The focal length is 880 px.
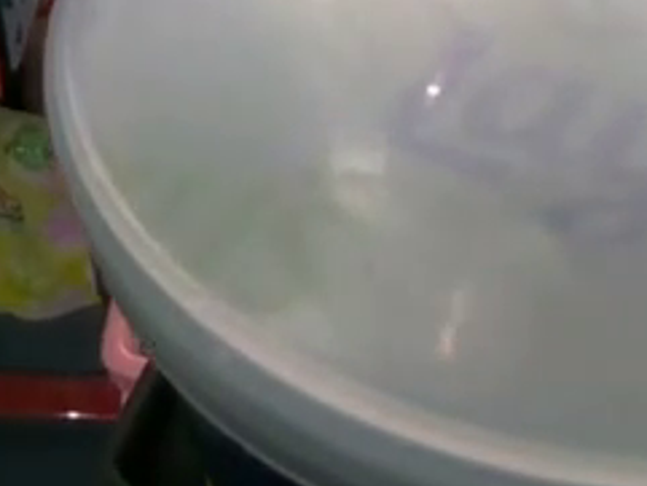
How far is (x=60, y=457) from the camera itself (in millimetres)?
1109

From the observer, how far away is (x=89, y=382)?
2.496ft

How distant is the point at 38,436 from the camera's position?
111.6 centimetres

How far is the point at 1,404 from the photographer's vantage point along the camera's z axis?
0.769m
